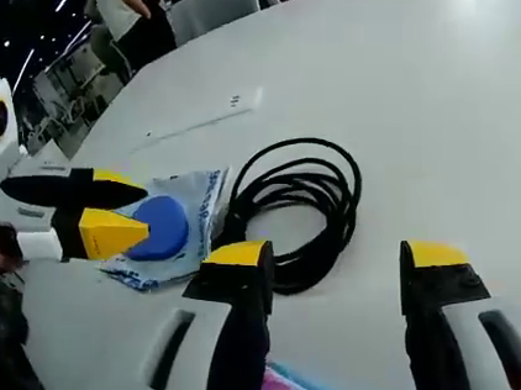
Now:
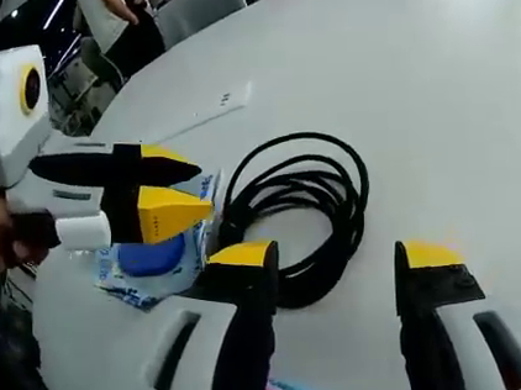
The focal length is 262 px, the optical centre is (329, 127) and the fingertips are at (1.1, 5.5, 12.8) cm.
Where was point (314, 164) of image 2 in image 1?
[314, 167]
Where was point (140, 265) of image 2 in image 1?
[142, 250]
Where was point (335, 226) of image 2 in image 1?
[329, 221]
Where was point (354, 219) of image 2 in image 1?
[347, 215]
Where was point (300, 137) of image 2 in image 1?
[304, 142]
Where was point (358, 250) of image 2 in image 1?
[351, 244]
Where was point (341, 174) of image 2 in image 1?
[338, 177]
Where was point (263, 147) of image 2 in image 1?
[269, 148]
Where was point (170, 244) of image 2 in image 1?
[175, 230]
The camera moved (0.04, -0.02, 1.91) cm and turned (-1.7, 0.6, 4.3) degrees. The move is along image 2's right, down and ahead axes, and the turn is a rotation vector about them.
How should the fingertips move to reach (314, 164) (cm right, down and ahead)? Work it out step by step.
Same point in image 1: (314, 167)
Lens distortion: small
With the camera's turn undone = (314, 167) rotated by (1.7, -0.6, -4.3) degrees = (314, 160)
Parallax in y = 160 - 164 = -4 px, too small to triangulate
Estimated depth ~ 22.1 cm
Right of the camera = (x - centre x) * depth / focal length = (314 - 329) * 22.1 / 262 = -1.3 cm
Down from the camera = (y - centre y) * depth / focal length = (164 - 127) * 22.1 / 262 = 3.1 cm
From the fingertips = (right, down, depth) - fingertips = (-1.3, 3.1, 22.1) - (1.1, 5.5, 12.8) = (-2.4, -2.4, 9.3) cm
If I closed now, would that point be between the fingertips? no
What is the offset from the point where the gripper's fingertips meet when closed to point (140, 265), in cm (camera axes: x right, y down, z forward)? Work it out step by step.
Same point in image 1: (142, 250)
Lens distortion: too large to triangulate
Estimated depth ~ 18.0 cm
Right of the camera ~ -18.7 cm
Down from the camera ~ 13.7 cm
From the fingertips = (right, down, depth) - fingertips = (-18.7, 13.7, 18.0) - (1.1, 5.5, 12.8) = (-19.8, 8.2, 5.2) cm
If I closed now, would that point be between the fingertips? no
